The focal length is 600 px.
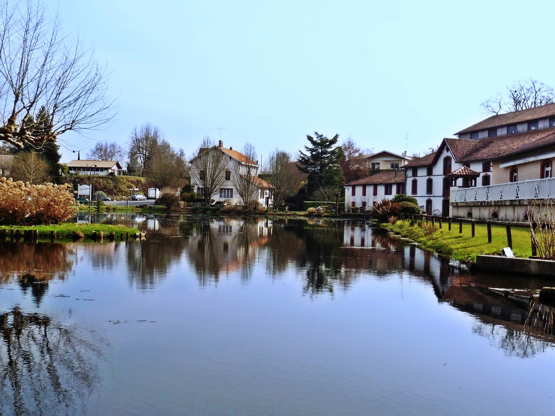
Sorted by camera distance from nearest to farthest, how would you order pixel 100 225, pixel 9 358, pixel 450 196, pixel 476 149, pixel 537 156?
pixel 9 358 → pixel 100 225 → pixel 537 156 → pixel 450 196 → pixel 476 149

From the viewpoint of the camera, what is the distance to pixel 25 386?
498 centimetres

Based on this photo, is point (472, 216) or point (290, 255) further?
point (472, 216)

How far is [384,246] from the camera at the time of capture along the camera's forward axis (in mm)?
24378

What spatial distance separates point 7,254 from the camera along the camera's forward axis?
1428cm

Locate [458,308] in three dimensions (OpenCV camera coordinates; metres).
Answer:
(2.98, 1.67, 10.23)

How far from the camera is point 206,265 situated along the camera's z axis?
1522cm

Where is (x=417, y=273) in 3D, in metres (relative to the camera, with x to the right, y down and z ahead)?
(3.45, 1.63, 15.22)

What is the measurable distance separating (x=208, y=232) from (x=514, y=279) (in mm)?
19149

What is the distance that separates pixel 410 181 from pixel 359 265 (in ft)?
180

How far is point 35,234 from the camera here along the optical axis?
18885mm

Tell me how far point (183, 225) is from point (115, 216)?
1135 cm

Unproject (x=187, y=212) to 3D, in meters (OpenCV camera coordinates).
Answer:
(-10.17, 0.53, 67.28)

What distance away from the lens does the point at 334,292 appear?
11.5 metres

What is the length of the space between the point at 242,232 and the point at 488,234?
52.6 feet

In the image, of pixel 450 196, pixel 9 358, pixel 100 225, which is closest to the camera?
pixel 9 358

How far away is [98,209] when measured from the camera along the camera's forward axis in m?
55.9

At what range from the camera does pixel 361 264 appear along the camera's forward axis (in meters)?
17.0

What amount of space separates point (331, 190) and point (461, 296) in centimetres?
6915

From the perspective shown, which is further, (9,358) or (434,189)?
(434,189)

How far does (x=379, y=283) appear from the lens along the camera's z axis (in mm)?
13133

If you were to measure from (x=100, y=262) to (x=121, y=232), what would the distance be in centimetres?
755

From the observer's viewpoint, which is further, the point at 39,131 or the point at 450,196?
the point at 450,196
